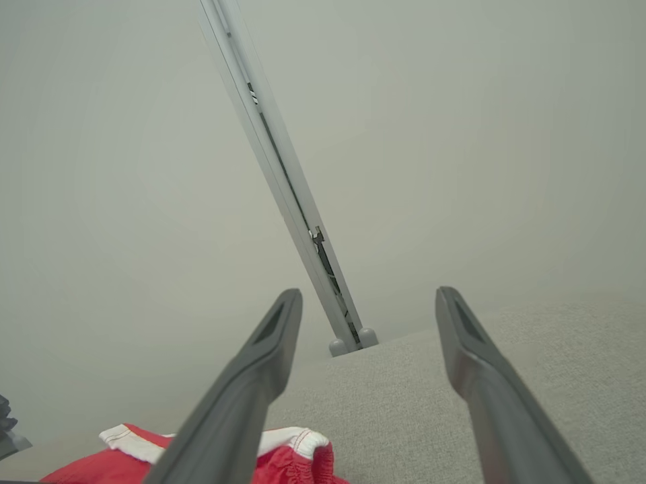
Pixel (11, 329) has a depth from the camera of 32.9 inches.
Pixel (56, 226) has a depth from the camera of 29.4 inches.
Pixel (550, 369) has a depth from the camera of 11.5 inches.
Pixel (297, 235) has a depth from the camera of 27.6 inches.
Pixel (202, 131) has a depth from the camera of 25.9 inches.
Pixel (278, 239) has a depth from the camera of 27.7 inches.
